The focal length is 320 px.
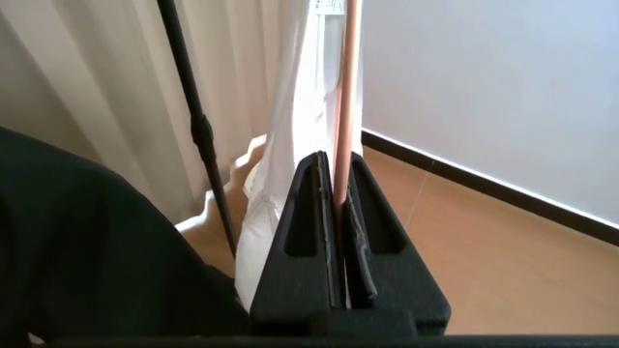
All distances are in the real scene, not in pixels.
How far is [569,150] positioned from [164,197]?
1.43 m

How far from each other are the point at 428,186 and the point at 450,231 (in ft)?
0.81

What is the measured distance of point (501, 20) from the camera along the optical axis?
961mm

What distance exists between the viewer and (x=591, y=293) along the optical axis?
1.10 m

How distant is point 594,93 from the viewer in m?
0.97

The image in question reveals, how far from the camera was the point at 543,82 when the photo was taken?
101.7cm

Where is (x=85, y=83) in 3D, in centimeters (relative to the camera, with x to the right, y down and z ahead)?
(-46.7, -18.8, 64.6)

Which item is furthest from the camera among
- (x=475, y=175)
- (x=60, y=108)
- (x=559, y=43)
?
(x=475, y=175)

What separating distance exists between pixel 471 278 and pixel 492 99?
661 millimetres

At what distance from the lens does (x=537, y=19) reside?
91.8 cm

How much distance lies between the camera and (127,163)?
83.9cm

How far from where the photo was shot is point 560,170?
3.869 feet

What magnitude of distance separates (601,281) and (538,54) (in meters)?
0.86

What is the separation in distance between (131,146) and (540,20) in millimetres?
1217

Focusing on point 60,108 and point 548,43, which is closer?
point 60,108

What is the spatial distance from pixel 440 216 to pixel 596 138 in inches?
22.81

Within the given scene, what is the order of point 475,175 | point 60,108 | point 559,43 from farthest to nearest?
point 475,175 → point 559,43 → point 60,108

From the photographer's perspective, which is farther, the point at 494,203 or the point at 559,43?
the point at 494,203

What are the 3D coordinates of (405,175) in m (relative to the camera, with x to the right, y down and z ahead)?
(0.460, 0.009, 1.484)

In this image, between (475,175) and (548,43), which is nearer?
(548,43)

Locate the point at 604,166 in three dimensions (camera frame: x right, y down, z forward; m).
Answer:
(1.044, -0.023, 1.098)

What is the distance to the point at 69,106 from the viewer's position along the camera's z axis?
0.65m

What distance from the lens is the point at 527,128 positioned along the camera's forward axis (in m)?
1.14
